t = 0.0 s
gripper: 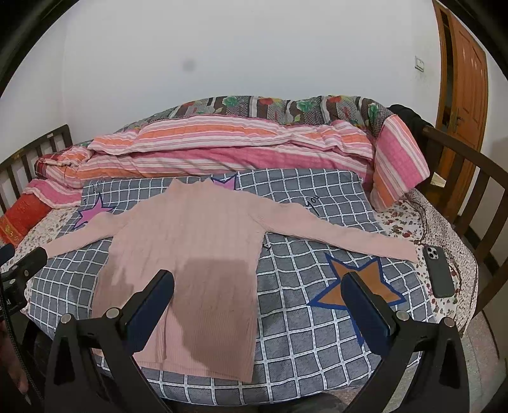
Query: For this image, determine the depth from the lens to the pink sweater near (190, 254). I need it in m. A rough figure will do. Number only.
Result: 0.37
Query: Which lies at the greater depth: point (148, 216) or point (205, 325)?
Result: point (148, 216)
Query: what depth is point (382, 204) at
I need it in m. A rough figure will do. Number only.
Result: 0.51
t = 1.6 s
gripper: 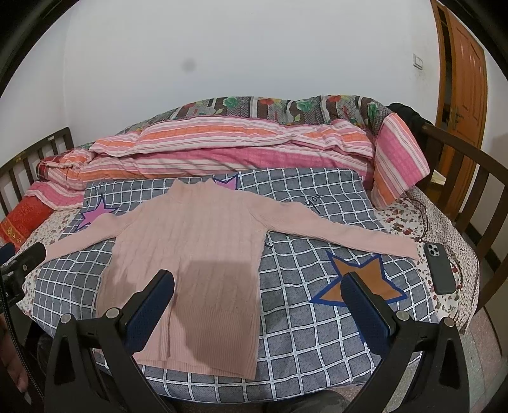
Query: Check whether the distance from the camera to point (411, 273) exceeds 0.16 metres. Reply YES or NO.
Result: YES.
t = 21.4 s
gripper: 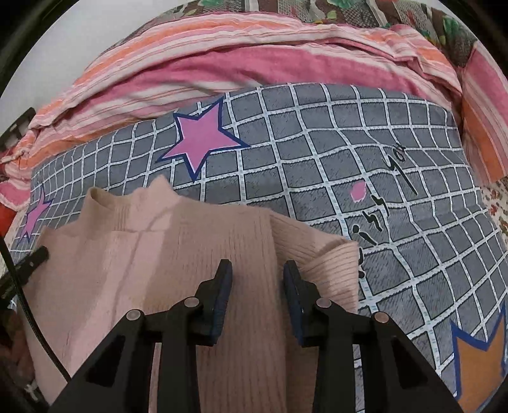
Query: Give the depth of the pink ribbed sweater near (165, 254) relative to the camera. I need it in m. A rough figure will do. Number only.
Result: 0.14
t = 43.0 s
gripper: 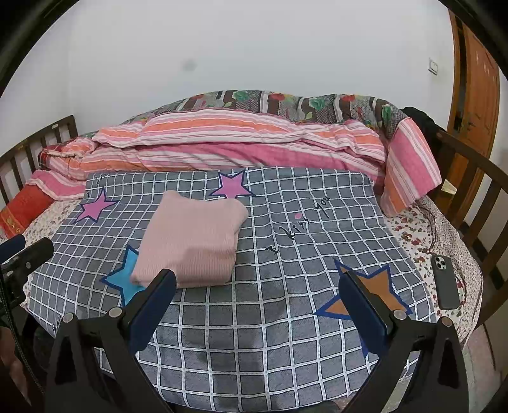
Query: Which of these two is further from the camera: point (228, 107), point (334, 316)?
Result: point (228, 107)
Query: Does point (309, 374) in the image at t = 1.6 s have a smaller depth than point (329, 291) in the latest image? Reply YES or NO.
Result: YES.
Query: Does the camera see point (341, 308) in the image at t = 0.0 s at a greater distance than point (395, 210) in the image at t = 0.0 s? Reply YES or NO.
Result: NO.
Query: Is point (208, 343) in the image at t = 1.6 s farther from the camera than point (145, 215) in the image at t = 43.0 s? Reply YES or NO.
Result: NO.
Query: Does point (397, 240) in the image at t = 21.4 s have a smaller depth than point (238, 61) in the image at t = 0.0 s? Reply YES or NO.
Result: YES.
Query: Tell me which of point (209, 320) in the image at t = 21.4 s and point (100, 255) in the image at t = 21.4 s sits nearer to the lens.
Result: point (209, 320) in the image at t = 21.4 s
